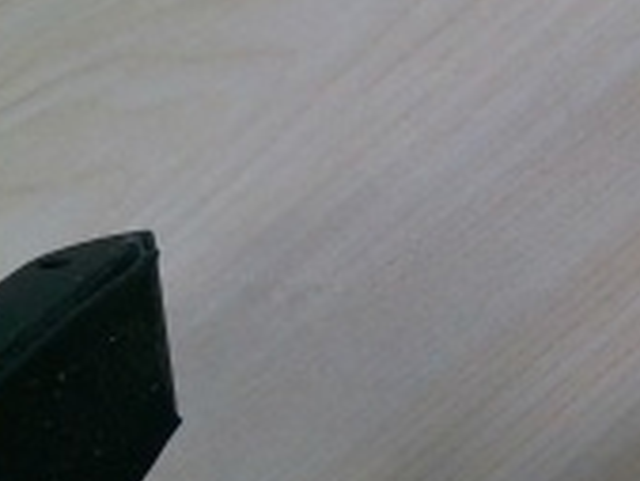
How far into the scene is the point at [88, 463], counting from the camera (centimeters)? A rough figure will do.
Answer:
8 cm
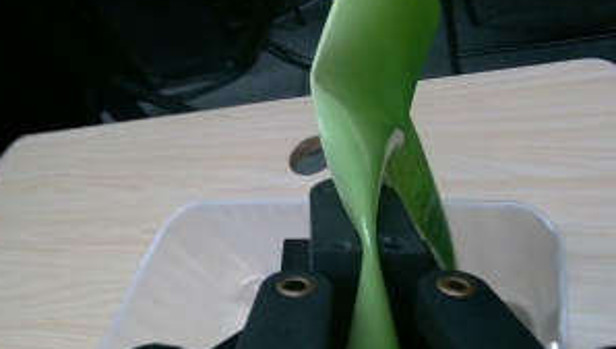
How far into the scene is the point at [191, 184], counting from the camera (centimeters)? A rough figure will do.
Answer:
47 cm
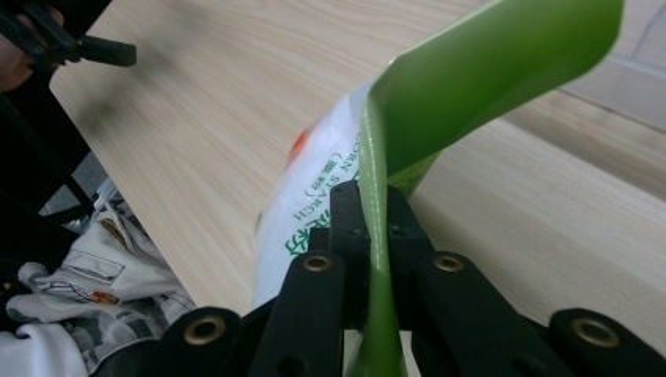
How far into the scene is the point at [223, 214], counting from the camera (centimeters)? A rough figure will do.
Answer:
28 cm
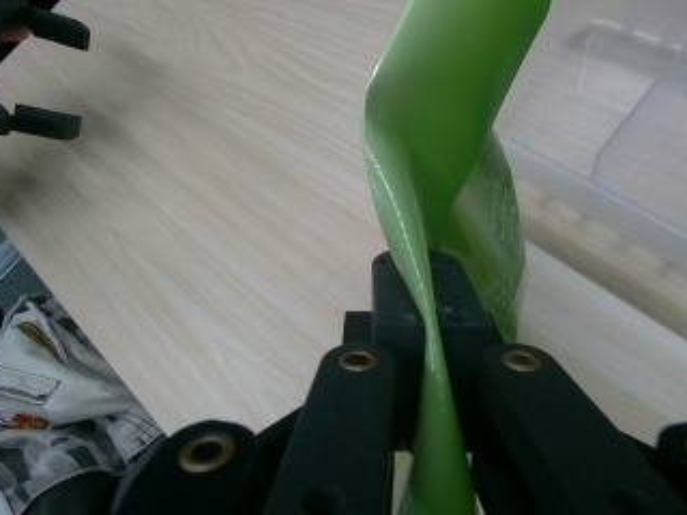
How far into the scene is the point at [106, 402], counting from the camera (centimeters)? A rough figure will do.
Answer:
35 cm
